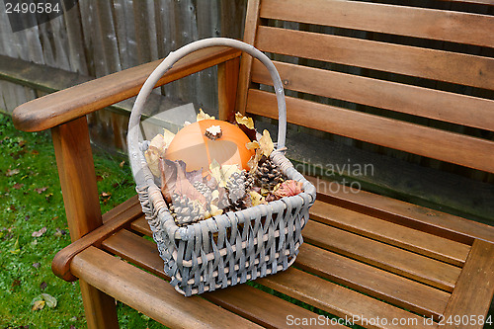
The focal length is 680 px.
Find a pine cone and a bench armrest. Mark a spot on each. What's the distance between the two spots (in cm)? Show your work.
Pine cone: at (185, 210), depth ≈ 94.0 cm
Bench armrest: at (108, 90), depth ≈ 107.4 cm
Difference in the image plane ≈ 22.5 cm
Depth difference = 107.4 − 94.0 = 13.4 cm
Total distance = √(difference in the image plane² + depth difference²) = √(22.5² + 13.4²) = 26.2 cm
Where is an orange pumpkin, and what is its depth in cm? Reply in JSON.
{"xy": [209, 145], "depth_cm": 107.2}
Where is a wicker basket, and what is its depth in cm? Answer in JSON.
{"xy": [226, 231], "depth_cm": 94.0}
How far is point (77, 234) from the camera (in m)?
1.121
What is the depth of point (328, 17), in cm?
126.0
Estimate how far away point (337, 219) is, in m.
1.163
